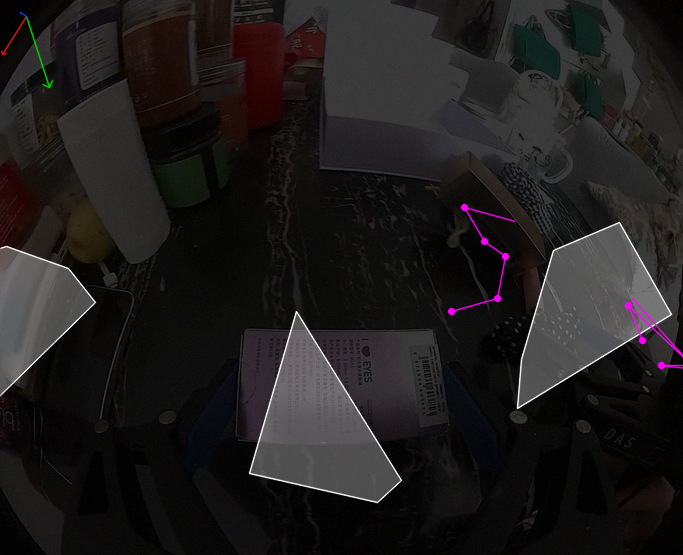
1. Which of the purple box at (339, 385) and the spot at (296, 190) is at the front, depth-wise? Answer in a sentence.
Between the purple box at (339, 385) and the spot at (296, 190), the one closer to the camera is the purple box at (339, 385).
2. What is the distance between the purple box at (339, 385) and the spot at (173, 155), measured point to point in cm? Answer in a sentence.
The segment joining the purple box at (339, 385) and the spot at (173, 155) has a length of 19.0cm.
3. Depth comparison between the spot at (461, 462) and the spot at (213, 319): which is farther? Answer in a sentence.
As for the spot at (461, 462) and the spot at (213, 319), the farther away is the spot at (213, 319).
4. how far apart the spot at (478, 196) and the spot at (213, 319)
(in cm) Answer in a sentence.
The distance of the spot at (478, 196) from the spot at (213, 319) is about 19.0cm.
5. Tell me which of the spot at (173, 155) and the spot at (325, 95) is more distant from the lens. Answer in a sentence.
Given the spot at (173, 155) and the spot at (325, 95), the farther one from the lens is the spot at (325, 95).
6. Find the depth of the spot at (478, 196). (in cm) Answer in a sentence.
The spot at (478, 196) appears at a camera distance of 15.5cm.
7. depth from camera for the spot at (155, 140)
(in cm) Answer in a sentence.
Measured from the camera, the spot at (155, 140) is 13.2cm away.
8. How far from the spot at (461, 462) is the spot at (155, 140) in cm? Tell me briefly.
Straight-line distance, the spot at (155, 140) to the spot at (461, 462): 28.8cm.
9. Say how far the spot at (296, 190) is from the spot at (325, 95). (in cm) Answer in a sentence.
In the real scene, the spot at (296, 190) and the spot at (325, 95) are separated by 13.3cm, point to point.
